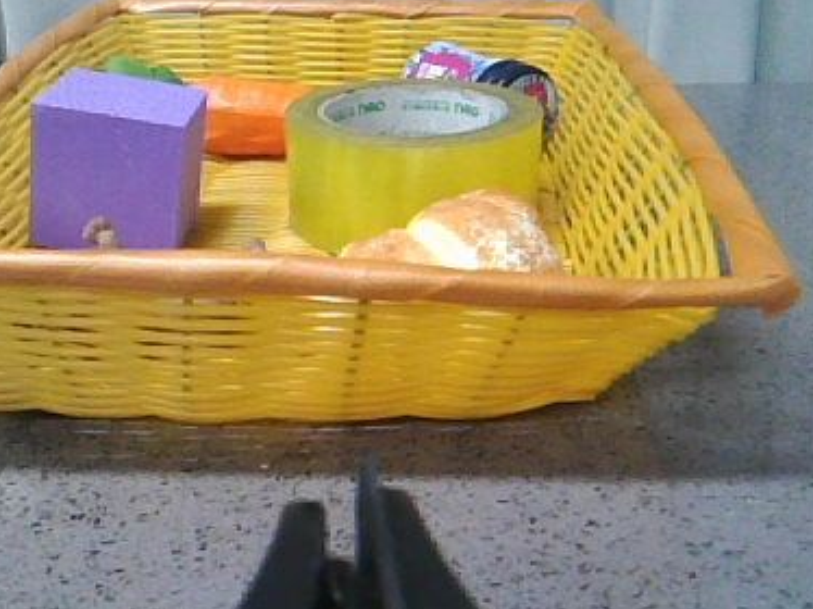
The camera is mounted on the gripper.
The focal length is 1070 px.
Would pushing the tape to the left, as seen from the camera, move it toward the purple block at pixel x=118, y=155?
Yes
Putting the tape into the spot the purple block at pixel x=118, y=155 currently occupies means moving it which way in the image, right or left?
Left
